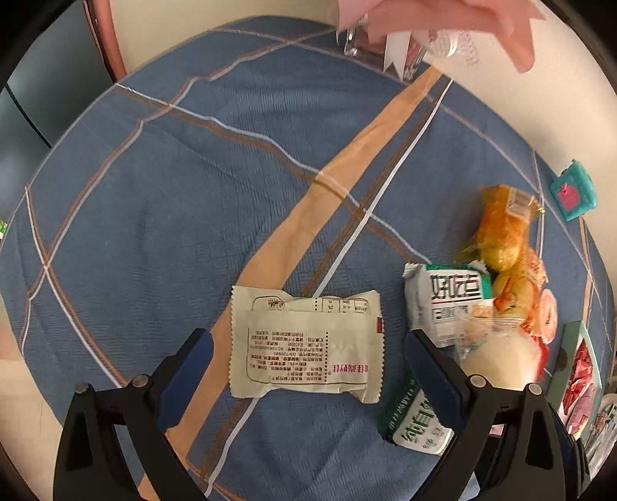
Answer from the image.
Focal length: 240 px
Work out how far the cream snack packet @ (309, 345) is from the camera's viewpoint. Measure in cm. Somewhere near 11.3 centimeters.
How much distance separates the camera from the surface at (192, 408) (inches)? 4.3 inches.
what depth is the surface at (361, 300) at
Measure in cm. The depth is 12.6 centimeters.
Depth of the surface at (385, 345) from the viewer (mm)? The depth is 132 millimeters.
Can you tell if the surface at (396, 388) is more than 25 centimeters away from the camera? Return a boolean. false
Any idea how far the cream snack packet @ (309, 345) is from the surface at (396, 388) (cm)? approx 6.7 centimeters
